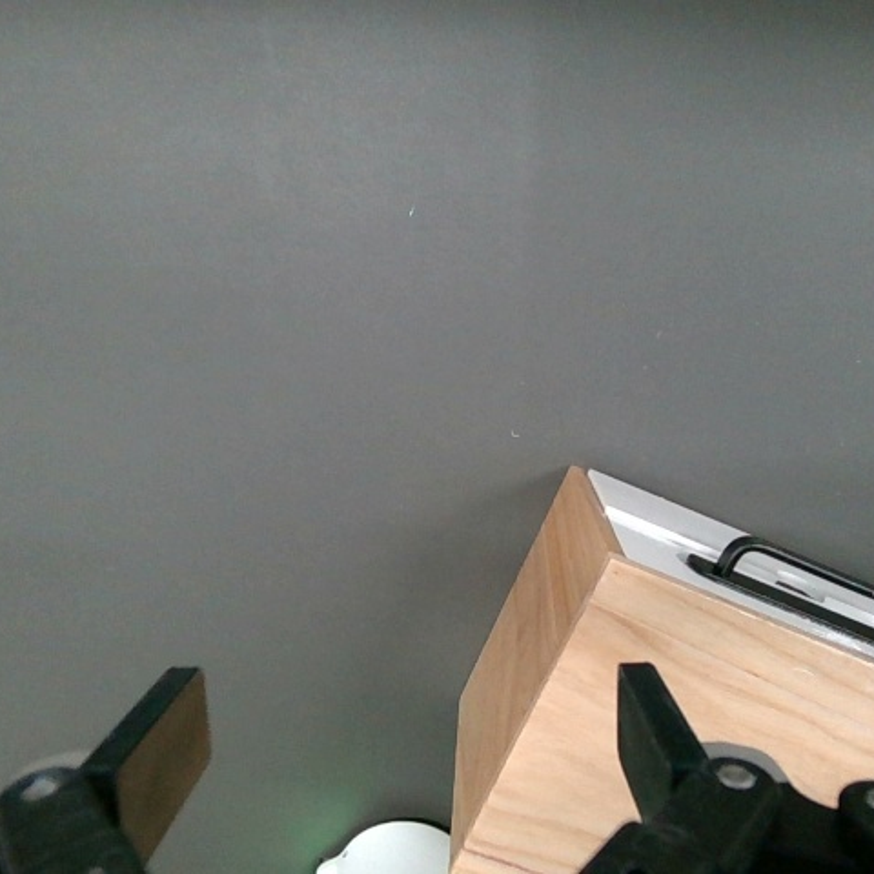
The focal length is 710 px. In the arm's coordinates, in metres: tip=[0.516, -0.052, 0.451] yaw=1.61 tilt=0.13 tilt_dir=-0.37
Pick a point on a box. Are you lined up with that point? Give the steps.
Box: pixel (727, 731)
Spot straight below the gripper: (474, 407)
Error right in the image: about 0.162 m
Error up in the image: about -0.173 m
Image right, in the arm's axes = (cos(yaw), sin(yaw)) = (cos(1.61), sin(1.61)) = (-0.039, 0.999)
Image up, in the arm's axes = (-sin(yaw), cos(yaw)) = (-0.999, -0.039)
Move = error right * image right + error up * image up = 0.162 * (-0.039, 0.999) + (-0.173) * (-0.999, -0.039) = (0.167, 0.169) m
Target = tip + move = (0.516, -0.052) + (0.167, 0.169) = (0.683, 0.117) m
Length of the move = sqrt(0.167^2 + 0.169^2) = 0.238 m
Lined up (within 0.02 m)? 0.238 >= 0.02, so no
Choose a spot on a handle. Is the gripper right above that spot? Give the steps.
Handle: pixel (843, 578)
Spot straight below the gripper: (474, 407)
Error right in the image: about 0.263 m
Error up in the image: about -0.104 m
Image right, in the arm's axes = (cos(yaw), sin(yaw)) = (cos(1.61), sin(1.61)) = (-0.039, 0.999)
Image up, in the arm's axes = (-sin(yaw), cos(yaw)) = (-0.999, -0.039)
Move = error right * image right + error up * image up = 0.263 * (-0.039, 0.999) + (-0.104) * (-0.999, -0.039) = (0.094, 0.267) m
Target = tip + move = (0.516, -0.052) + (0.094, 0.267) = (0.610, 0.215) m
Length of the move = sqrt(0.094^2 + 0.267^2) = 0.283 m
Lined up (within 0.02 m)? 0.283 >= 0.02, so no
